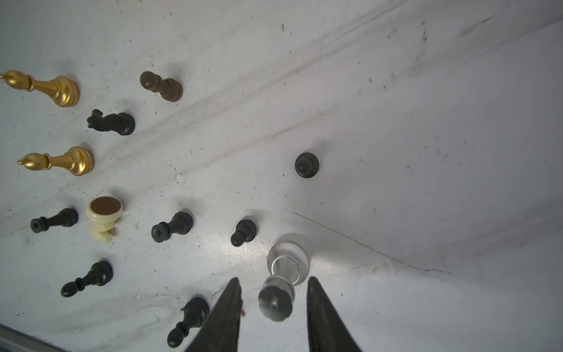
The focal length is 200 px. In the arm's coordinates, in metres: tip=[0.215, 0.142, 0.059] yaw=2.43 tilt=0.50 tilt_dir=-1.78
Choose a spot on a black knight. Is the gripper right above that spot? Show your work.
Black knight: pixel (111, 121)
Spot straight below the gripper: (276, 283)
Error right in the image: about -0.138 m
Error up in the image: about 0.086 m
Image right, in the arm's axes = (cos(yaw), sin(yaw)) = (cos(2.43), sin(2.43)) = (-0.757, 0.653)
Image up, in the arm's axes = (-sin(yaw), cos(yaw)) = (-0.653, -0.757)
Move = error right * image right + error up * image up = -0.138 * (-0.757, 0.653) + 0.086 * (-0.653, -0.757) = (0.048, -0.155) m
New position = tip + move = (0.215, 0.142) + (0.048, -0.155) = (0.263, -0.013) m
Length of the move = sqrt(0.048^2 + (-0.155)^2) = 0.162 m
Lined up (within 0.02 m)? 0.162 >= 0.02, so no
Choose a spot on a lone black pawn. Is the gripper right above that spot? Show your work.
Lone black pawn: pixel (306, 164)
Spot straight below the gripper: (276, 283)
Error right in the image: about 0.011 m
Error up in the image: about 0.057 m
Image right, in the arm's axes = (cos(yaw), sin(yaw)) = (cos(2.43), sin(2.43)) = (-0.757, 0.653)
Image up, in the arm's axes = (-sin(yaw), cos(yaw)) = (-0.653, -0.757)
Move = error right * image right + error up * image up = 0.011 * (-0.757, 0.653) + 0.057 * (-0.653, -0.757) = (-0.046, -0.036) m
New position = tip + move = (0.215, 0.142) + (-0.046, -0.036) = (0.169, 0.106) m
Length of the move = sqrt((-0.046)^2 + (-0.036)^2) = 0.058 m
Lined up (within 0.02 m)? 0.058 >= 0.02, so no
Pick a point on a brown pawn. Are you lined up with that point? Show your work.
Brown pawn: pixel (161, 85)
Spot straight below the gripper: (276, 283)
Error right in the image: about -0.089 m
Error up in the image: about 0.107 m
Image right, in the arm's axes = (cos(yaw), sin(yaw)) = (cos(2.43), sin(2.43)) = (-0.757, 0.653)
Image up, in the arm's axes = (-sin(yaw), cos(yaw)) = (-0.653, -0.757)
Move = error right * image right + error up * image up = -0.089 * (-0.757, 0.653) + 0.107 * (-0.653, -0.757) = (-0.002, -0.139) m
New position = tip + move = (0.215, 0.142) + (-0.002, -0.139) = (0.213, 0.003) m
Length of the move = sqrt((-0.002)^2 + (-0.139)^2) = 0.139 m
Lined up (within 0.02 m)? 0.139 >= 0.02, so no
